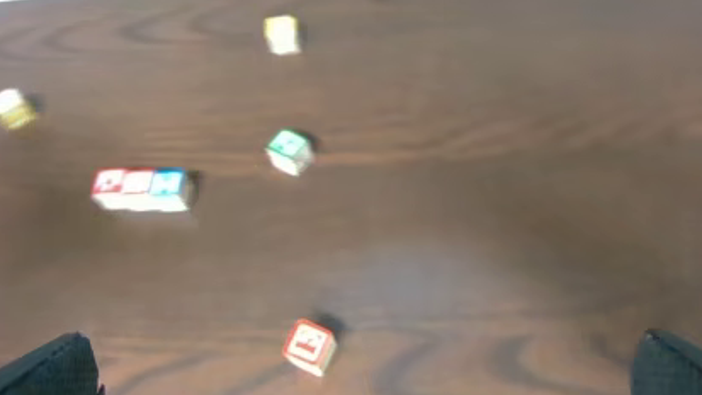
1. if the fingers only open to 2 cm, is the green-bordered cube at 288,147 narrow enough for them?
no
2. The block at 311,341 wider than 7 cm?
no
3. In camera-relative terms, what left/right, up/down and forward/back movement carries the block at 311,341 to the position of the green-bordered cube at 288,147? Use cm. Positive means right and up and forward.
(-3.2, 15.8, 10.9)
